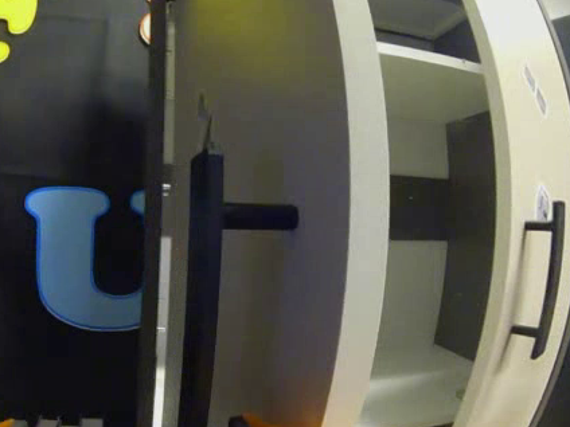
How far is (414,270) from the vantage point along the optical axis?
730 mm

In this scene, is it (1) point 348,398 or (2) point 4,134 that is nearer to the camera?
(1) point 348,398

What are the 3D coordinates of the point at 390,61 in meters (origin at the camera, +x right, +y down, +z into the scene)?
(0.141, -0.202, 0.485)

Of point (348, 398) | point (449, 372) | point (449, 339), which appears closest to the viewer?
point (348, 398)

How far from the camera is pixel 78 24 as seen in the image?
2.682ft

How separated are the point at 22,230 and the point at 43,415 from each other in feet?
1.461

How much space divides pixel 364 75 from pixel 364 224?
0.050 meters

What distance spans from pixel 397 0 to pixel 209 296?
2.144 ft

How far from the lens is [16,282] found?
69.0cm

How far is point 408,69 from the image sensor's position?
50.6 centimetres

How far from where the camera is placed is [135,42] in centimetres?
87.3

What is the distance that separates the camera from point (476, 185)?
67.3cm

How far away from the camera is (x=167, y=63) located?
0.357 metres

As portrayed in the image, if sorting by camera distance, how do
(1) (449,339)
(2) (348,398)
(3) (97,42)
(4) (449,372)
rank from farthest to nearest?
1. (3) (97,42)
2. (1) (449,339)
3. (4) (449,372)
4. (2) (348,398)

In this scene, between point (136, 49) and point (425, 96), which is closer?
point (425, 96)

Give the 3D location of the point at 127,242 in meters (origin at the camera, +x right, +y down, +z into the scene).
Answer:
(-0.308, 0.065, 0.800)

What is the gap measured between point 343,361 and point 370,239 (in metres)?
0.040

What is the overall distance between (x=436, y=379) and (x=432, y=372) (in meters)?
0.031

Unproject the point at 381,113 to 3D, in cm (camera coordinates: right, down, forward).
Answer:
(3.1, -3.3, 12.6)

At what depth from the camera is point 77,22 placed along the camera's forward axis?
817 millimetres

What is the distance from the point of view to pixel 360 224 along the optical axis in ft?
0.401

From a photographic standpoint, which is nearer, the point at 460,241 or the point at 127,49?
the point at 460,241

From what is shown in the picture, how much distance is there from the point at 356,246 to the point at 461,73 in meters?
0.490
